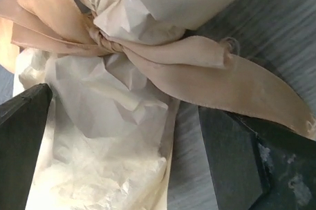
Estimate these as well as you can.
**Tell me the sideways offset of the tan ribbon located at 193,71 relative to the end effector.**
Right: 29 mm.

